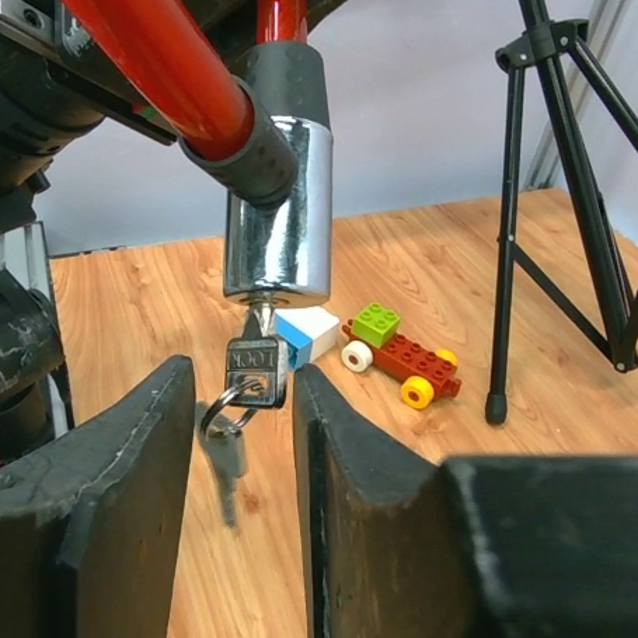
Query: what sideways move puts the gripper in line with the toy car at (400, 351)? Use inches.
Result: right: 5.0
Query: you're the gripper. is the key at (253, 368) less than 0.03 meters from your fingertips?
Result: Yes
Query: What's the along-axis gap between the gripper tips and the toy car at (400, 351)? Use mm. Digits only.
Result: 230
